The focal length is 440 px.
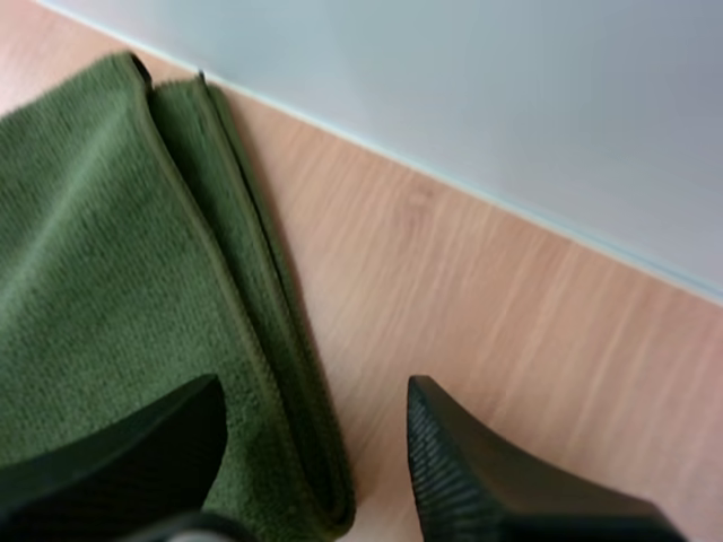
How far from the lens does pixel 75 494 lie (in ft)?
0.219

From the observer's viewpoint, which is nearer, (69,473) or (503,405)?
(69,473)

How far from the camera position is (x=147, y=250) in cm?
16.1

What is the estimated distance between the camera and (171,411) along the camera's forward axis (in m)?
0.097

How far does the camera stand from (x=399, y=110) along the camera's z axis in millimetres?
157

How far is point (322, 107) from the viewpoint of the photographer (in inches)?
6.52

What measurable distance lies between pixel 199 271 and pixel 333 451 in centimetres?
7.8

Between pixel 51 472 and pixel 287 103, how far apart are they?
14.3 cm

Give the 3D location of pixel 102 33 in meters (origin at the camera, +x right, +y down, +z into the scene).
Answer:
(-0.126, -0.115, 0.207)

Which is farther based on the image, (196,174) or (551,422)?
(196,174)

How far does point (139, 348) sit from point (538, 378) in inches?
5.28

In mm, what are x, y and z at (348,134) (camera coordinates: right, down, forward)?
(-7, -51, 160)

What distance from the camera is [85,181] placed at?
0.169 m

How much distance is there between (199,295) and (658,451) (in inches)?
5.78

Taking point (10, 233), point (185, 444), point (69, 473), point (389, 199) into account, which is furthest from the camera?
point (10, 233)

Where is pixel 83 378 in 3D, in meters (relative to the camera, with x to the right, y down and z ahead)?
(-0.103, 0.038, 0.157)

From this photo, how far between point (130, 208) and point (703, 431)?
19.5cm

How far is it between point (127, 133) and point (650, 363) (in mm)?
194

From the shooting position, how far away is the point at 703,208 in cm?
12.4

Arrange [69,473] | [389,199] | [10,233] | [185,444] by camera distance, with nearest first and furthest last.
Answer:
1. [69,473]
2. [185,444]
3. [389,199]
4. [10,233]

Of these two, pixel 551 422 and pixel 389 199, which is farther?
pixel 389 199

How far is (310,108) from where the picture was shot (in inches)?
6.57

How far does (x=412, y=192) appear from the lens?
149 millimetres
